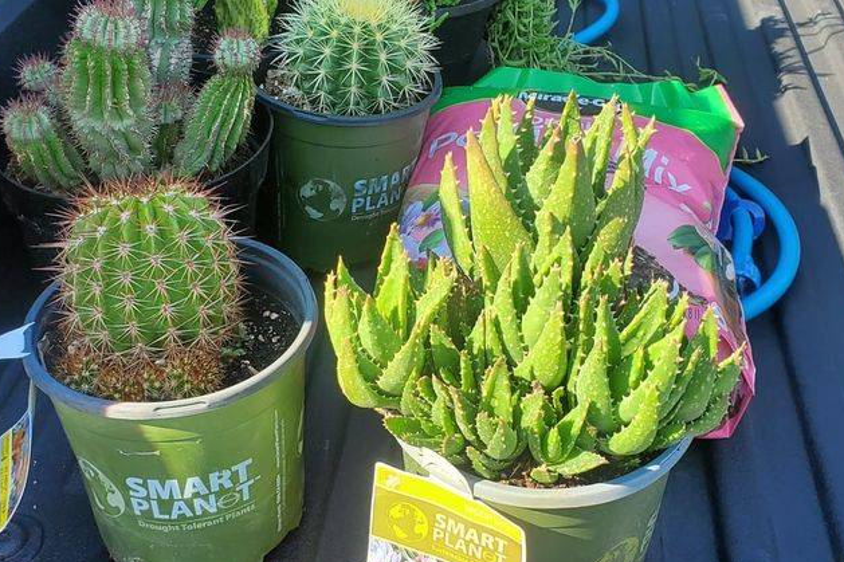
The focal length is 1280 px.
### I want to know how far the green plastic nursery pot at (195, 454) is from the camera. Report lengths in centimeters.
82.2 centimeters.

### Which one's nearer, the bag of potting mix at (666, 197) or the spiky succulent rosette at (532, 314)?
The spiky succulent rosette.

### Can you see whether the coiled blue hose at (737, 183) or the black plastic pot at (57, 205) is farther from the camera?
The coiled blue hose.

